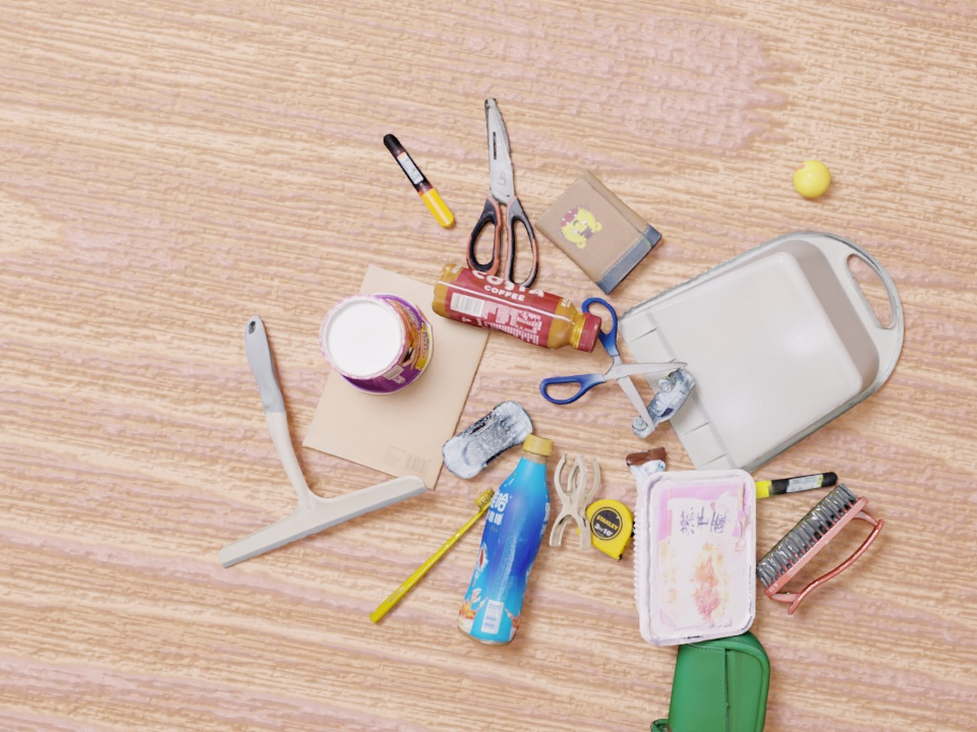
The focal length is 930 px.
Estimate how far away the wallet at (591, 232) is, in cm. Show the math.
Opposite edges: (559, 195), (635, 267)
True size across the view ≈ 11.4 cm
Size in pixels = √((635 − 559)² + (267 − 195)²) = 105 px
Depth = focal length × true size / size in pixels = 930 × 11.4 / 105 = 101.0 cm
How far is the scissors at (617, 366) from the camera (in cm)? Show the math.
Opposite edges: (542, 379), (649, 434)
True size across the view ≈ 12.8 cm
Size in pixels = √((649 − 542)² + (434 − 379)²) = 120 px
Depth = focal length × true size / size in pixels = 930 × 12.8 / 120 = 99.2 cm
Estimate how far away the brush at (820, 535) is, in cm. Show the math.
Opposite edges: (767, 596), (867, 498)
True size across the view ≈ 14.9 cm
Size in pixels = √((867 − 767)² + (596 − 498)²) = 140 px
Depth = focal length × true size / size in pixels = 930 × 14.9 / 140 = 99.0 cm
